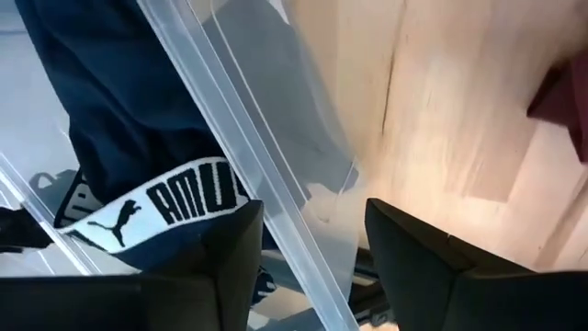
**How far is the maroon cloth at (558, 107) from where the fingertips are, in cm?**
About 16.9 cm.

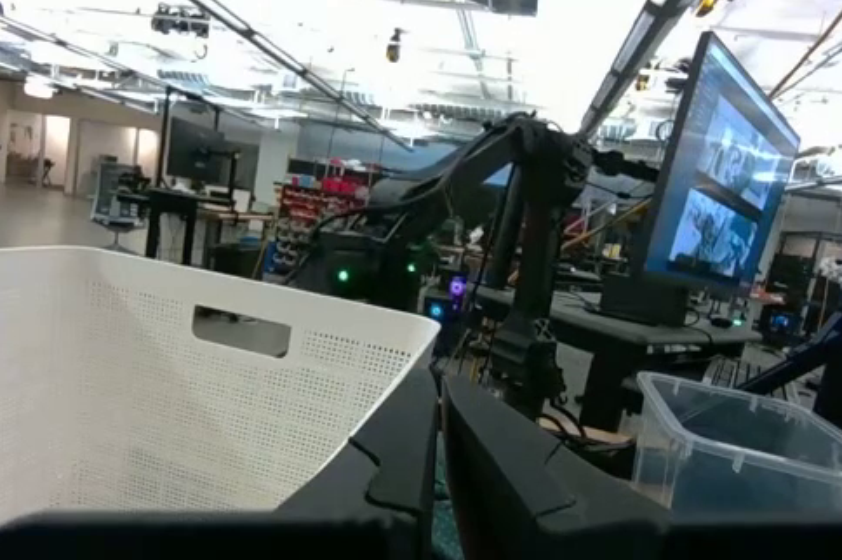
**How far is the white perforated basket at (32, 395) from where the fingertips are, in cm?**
About 39.0 cm.

